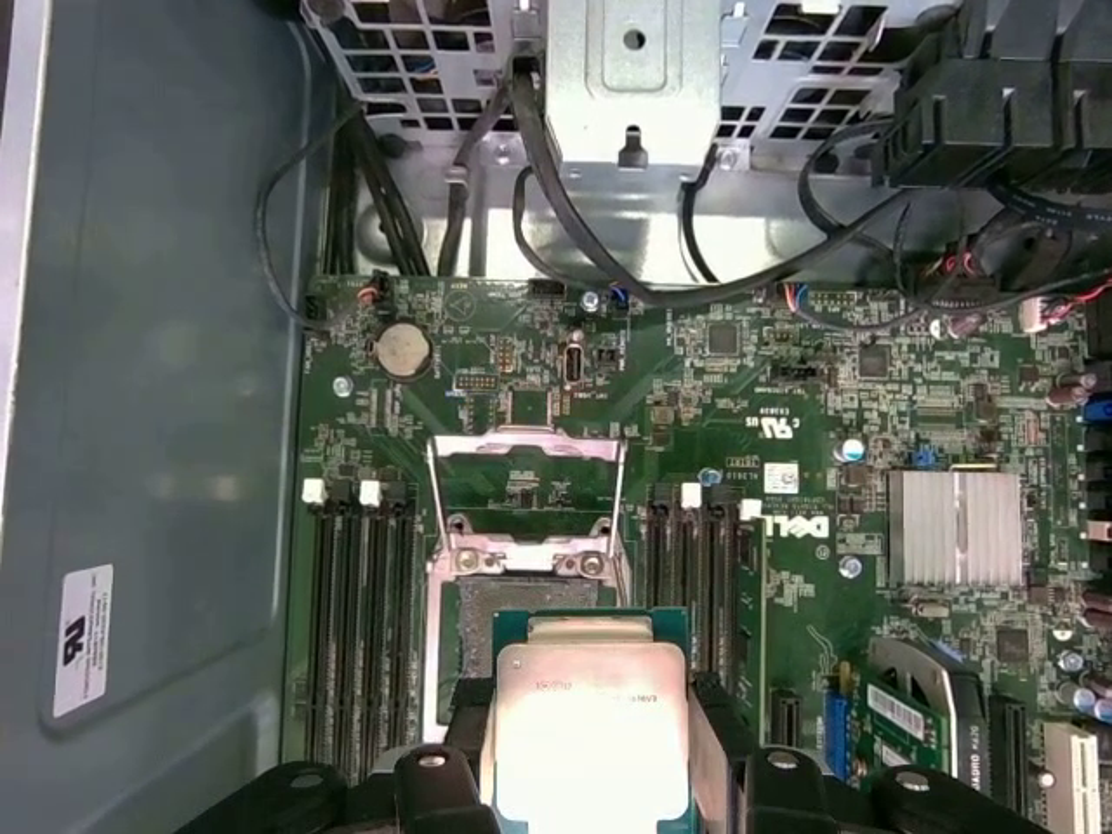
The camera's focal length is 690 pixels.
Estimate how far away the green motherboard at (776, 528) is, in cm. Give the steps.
Actual span ≈ 29.7 cm
Edge pixels: (295, 527), (1080, 530)
Span in pixels = √((1080 - 295)² + (530 - 527)²) = 785 px
Depth = focal length · actual span / span in pixels = 690 · 29.7 / 785 = 26.1 cm
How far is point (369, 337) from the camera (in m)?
0.262
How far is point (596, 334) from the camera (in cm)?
26.7
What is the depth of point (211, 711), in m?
0.207
